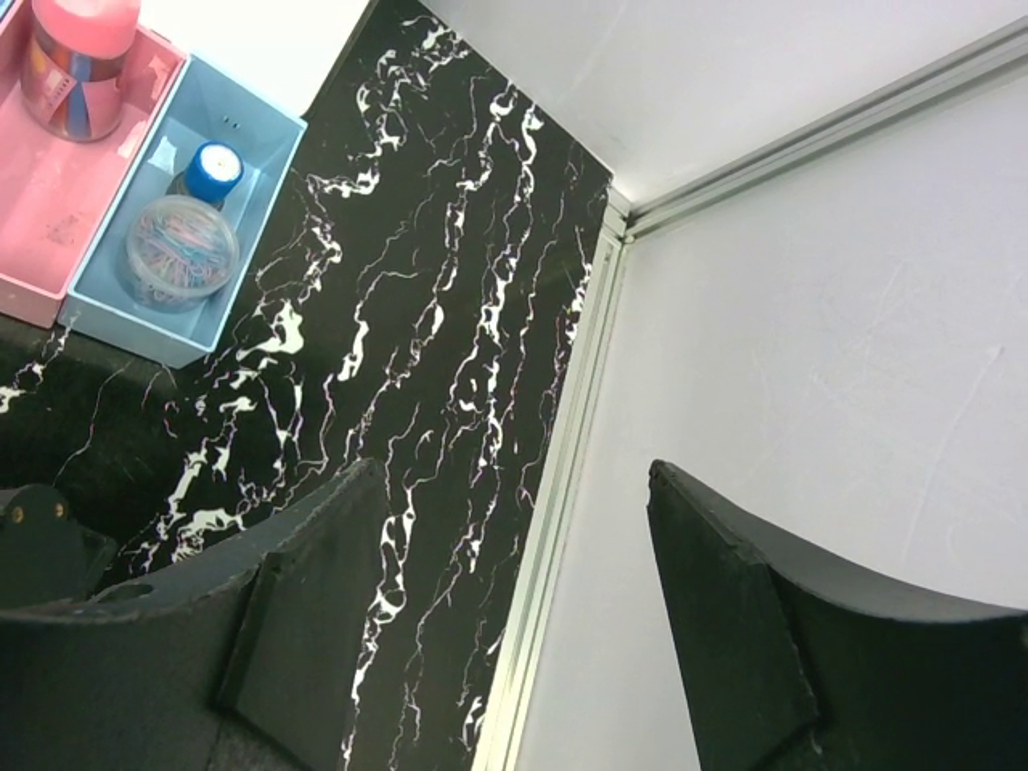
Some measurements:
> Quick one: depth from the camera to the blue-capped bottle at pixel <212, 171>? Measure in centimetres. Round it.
Approximately 37 centimetres.
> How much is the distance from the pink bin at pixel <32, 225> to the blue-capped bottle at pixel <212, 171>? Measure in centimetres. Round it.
It comes to 11 centimetres.
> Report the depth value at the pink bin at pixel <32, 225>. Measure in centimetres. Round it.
The depth is 37 centimetres.
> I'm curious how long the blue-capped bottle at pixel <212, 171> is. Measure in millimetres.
Estimated 38 millimetres.
